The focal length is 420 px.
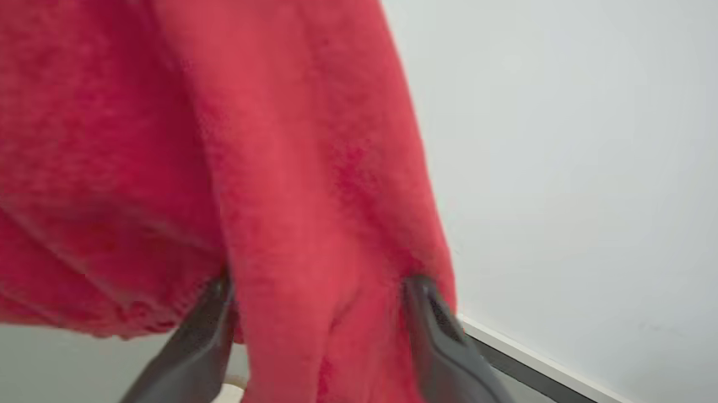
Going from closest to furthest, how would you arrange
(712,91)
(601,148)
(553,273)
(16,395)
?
(16,395), (712,91), (601,148), (553,273)

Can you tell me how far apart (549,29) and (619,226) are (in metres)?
0.27

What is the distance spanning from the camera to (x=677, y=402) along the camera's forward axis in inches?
23.40

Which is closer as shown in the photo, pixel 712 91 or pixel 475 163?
pixel 712 91

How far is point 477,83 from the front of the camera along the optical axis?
2.017 ft

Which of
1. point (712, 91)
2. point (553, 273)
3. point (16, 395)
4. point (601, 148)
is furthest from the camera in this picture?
point (553, 273)

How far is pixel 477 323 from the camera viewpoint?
0.73 meters

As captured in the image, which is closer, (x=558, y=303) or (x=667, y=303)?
(x=667, y=303)

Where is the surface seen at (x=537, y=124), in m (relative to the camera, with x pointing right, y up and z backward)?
(0.238, 0.101, -0.590)

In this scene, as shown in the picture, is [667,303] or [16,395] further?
[667,303]

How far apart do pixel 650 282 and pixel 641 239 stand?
65 mm

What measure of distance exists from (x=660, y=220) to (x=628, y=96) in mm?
161

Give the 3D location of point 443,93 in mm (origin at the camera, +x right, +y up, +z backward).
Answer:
(122, 158, -647)

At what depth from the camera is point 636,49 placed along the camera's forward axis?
509 millimetres

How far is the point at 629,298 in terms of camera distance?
59.1 cm

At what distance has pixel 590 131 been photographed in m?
0.56

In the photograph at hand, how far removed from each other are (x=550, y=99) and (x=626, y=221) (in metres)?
0.19

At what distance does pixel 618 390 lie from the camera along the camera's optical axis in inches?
25.11

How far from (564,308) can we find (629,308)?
8.5 cm

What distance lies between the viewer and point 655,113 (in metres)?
0.52

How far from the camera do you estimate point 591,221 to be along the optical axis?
0.59 meters

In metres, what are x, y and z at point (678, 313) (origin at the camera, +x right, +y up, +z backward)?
(0.432, -0.151, -0.563)

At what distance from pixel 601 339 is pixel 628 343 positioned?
36 millimetres
